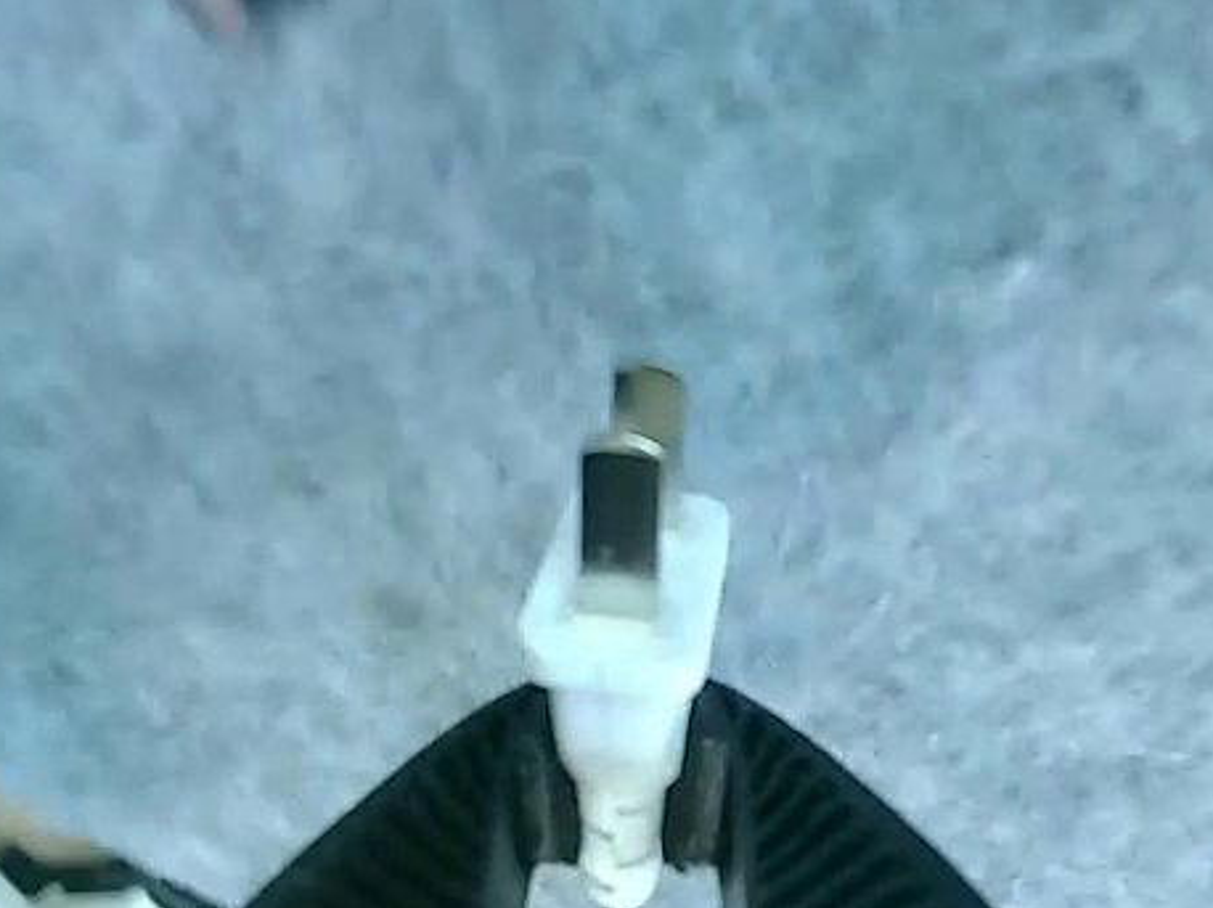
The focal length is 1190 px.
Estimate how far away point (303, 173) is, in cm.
12.2
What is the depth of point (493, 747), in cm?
11.1
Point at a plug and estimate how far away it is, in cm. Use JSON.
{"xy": [621, 604], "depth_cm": 8.9}
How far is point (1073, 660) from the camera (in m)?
0.14
